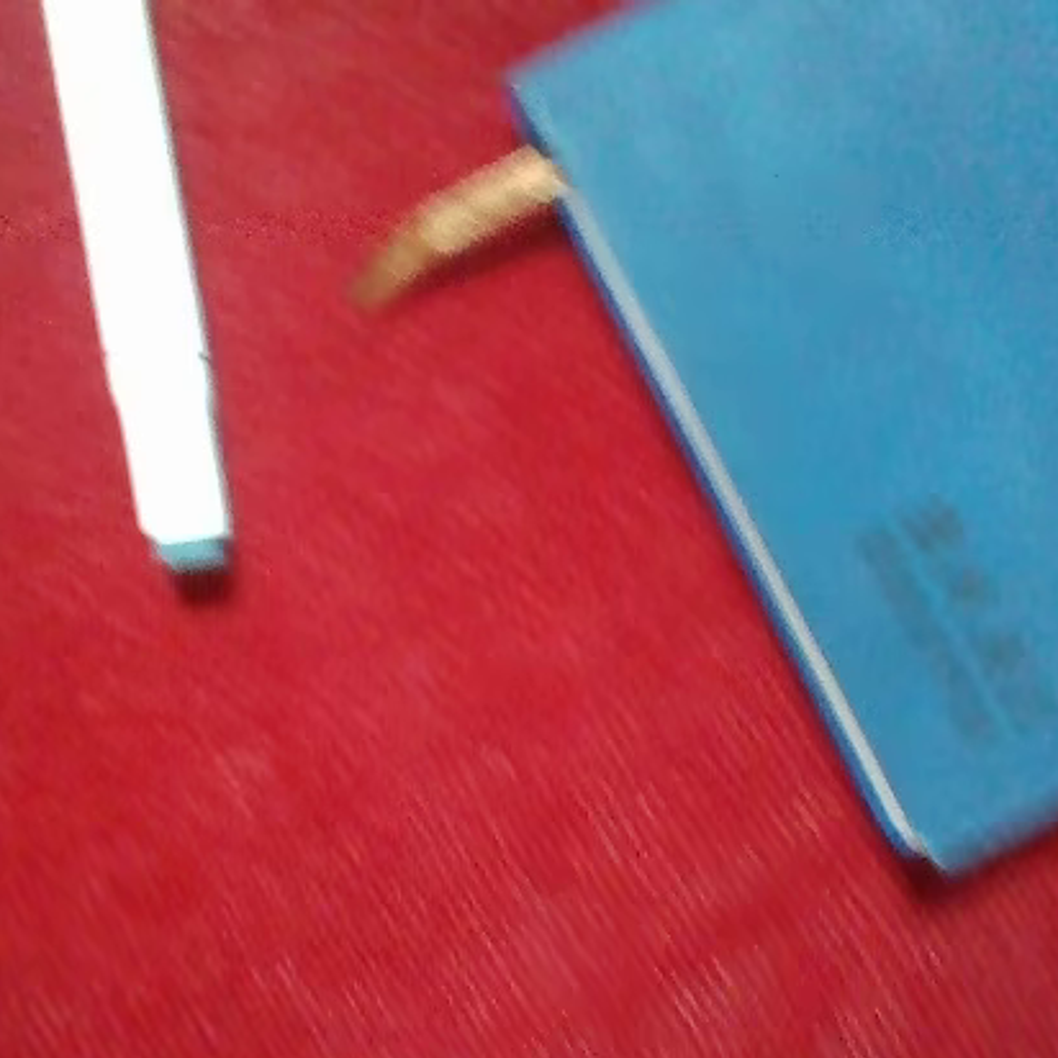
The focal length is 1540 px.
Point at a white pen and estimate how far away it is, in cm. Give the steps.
Pixel: (142, 286)
Endpoints: (90, 291), (194, 272)
Size in the image = √((194 − 90)² + (291 − 272)²) = 106 px
Actual size ≈ 1.9 cm
Depth = focal length × actual size ÷ size in the image = 1540 × 1.9 ÷ 106 = 27.6 cm
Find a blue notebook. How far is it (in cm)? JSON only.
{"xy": [933, 337], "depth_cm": 26.7}
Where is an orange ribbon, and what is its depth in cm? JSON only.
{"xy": [458, 216], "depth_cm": 28.1}
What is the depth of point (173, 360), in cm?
27.7
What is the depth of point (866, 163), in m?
0.27
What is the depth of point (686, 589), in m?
0.29
